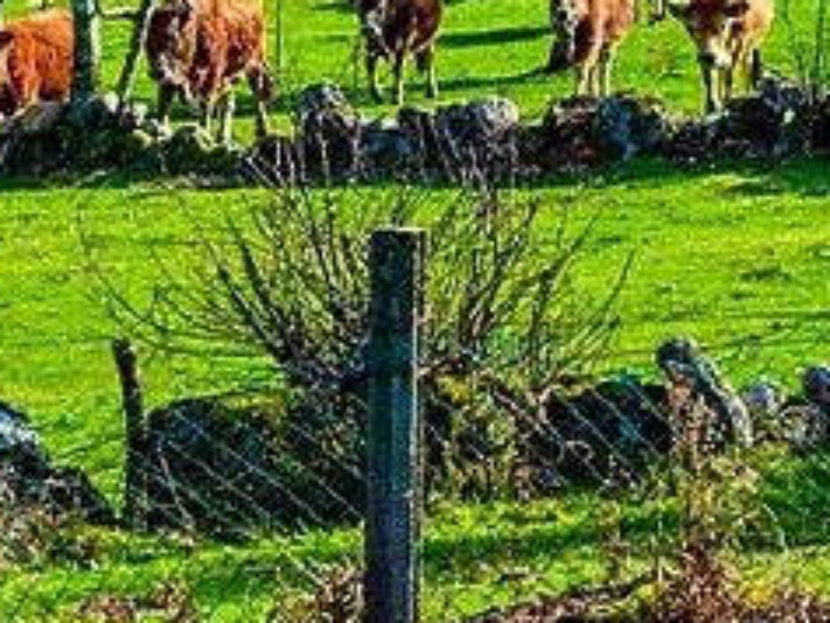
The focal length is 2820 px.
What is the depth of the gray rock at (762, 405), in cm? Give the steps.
Edges: (762, 378), (762, 439)
True span ≈ 31.6 cm
Span in the image = 439 − 378 = 61 px
Depth = focal length × true span / span in the image = 2820 × 31.6 / 61 = 1460.9 cm
